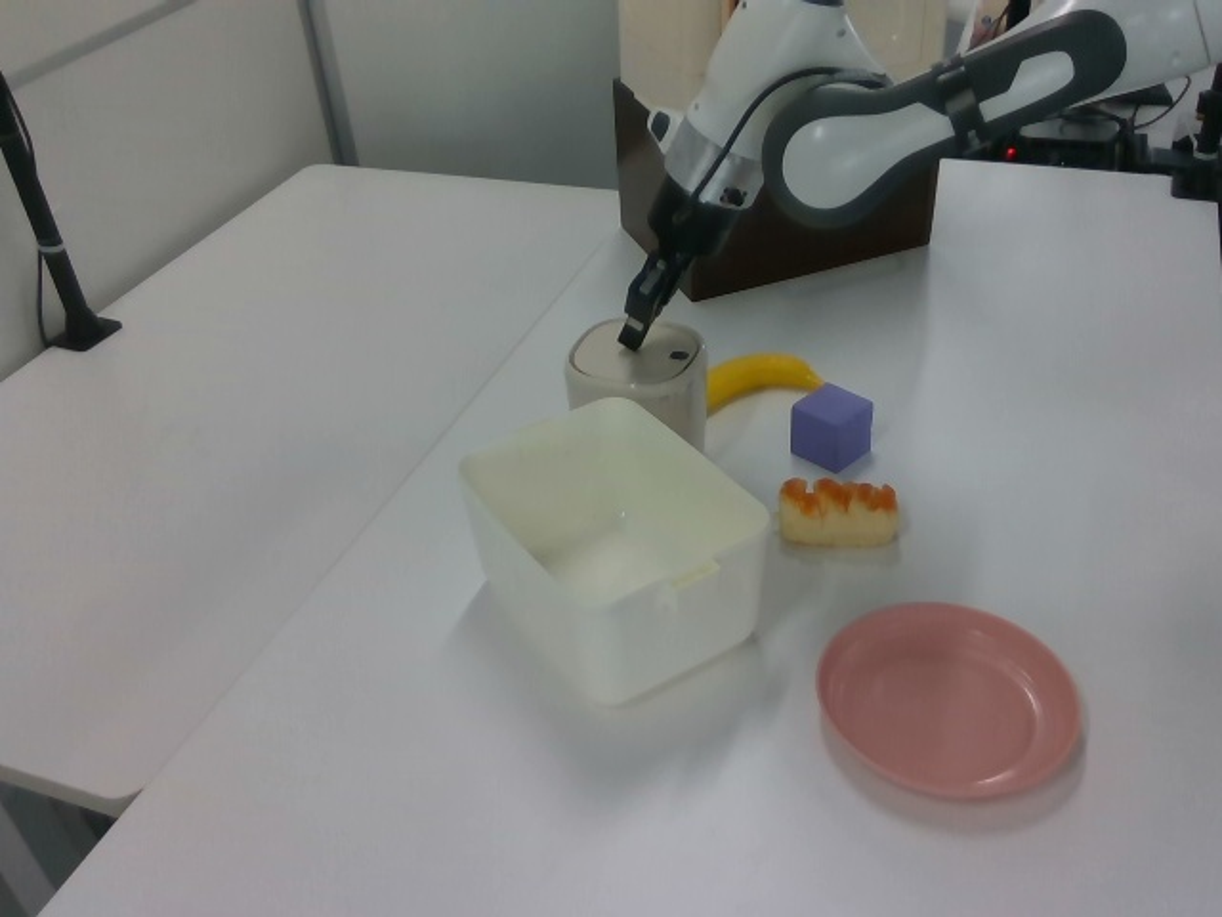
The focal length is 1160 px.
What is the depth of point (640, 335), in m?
1.12
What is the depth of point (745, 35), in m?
0.92
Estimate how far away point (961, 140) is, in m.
0.84
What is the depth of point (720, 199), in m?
0.99
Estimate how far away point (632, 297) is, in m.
1.05
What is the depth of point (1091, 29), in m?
0.80
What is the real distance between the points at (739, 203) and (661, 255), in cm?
8.8
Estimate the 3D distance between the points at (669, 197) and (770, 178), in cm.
14.1
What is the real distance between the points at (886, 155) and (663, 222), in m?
0.23
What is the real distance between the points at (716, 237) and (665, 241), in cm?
4.6
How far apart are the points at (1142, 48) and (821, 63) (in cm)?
23.7
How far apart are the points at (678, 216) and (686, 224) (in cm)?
0.9
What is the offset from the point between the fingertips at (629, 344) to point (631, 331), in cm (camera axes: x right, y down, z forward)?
0.1, -1.0, -2.4
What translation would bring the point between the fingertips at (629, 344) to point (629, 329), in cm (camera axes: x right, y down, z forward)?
0.0, -1.2, -2.4
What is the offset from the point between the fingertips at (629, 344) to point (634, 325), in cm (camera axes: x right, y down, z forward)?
0.5, -1.6, -2.6
